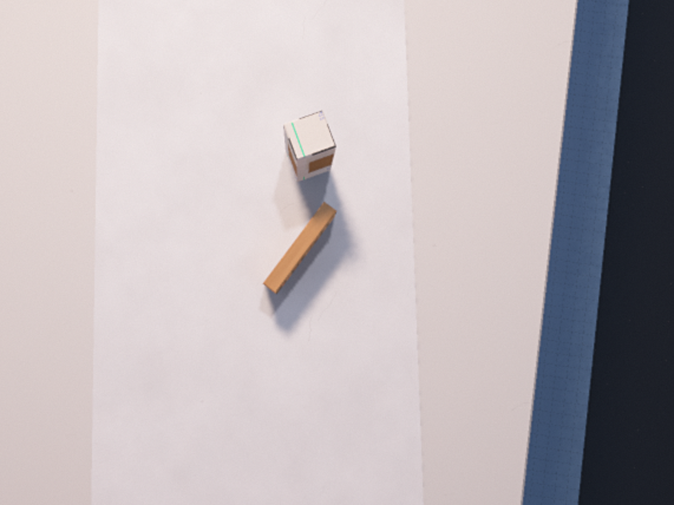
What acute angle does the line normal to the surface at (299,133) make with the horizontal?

90°

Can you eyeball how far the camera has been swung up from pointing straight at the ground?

6°

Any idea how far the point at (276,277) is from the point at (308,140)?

8.8 cm

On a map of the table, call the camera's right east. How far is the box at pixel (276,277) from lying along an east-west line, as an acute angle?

54°

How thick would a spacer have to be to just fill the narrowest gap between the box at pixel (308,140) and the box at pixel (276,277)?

2.3 cm

